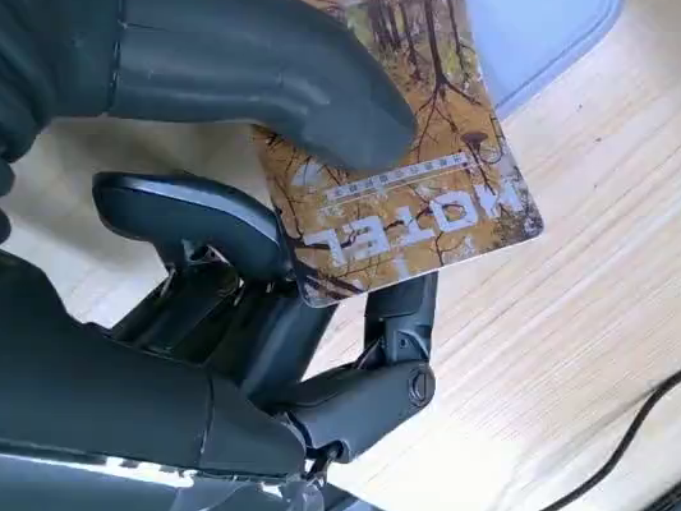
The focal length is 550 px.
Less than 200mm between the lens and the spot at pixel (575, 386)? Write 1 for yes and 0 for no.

0

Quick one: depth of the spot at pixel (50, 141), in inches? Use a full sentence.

From the viewpoint of this photo, the spot at pixel (50, 141) is 6.2in away.

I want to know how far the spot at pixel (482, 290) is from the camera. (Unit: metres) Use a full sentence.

The spot at pixel (482, 290) appears at a camera distance of 0.215m.

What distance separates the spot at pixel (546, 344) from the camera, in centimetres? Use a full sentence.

The spot at pixel (546, 344) appears at a camera distance of 24.2cm.

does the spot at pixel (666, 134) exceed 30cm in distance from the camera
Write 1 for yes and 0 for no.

0

